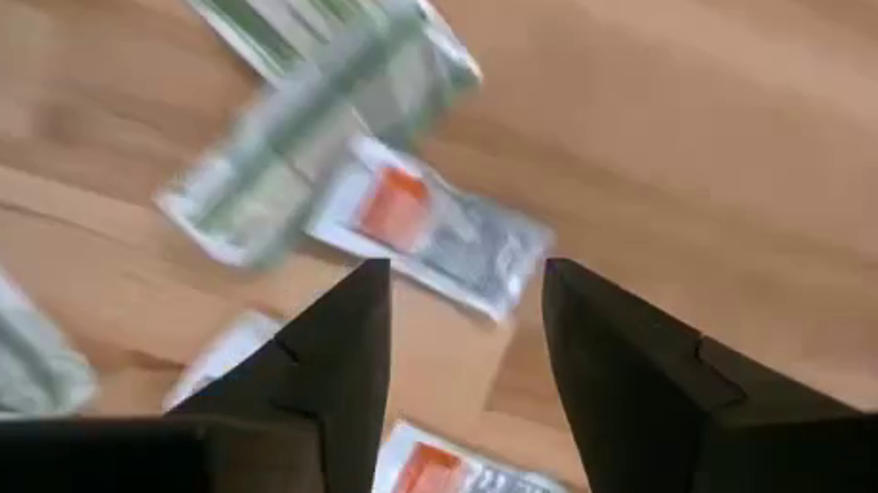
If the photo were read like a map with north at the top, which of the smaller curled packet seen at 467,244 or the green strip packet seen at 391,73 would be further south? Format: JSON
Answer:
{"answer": "the smaller curled packet"}
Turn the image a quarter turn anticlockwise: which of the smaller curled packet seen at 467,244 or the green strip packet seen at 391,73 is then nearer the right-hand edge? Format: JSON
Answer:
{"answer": "the smaller curled packet"}
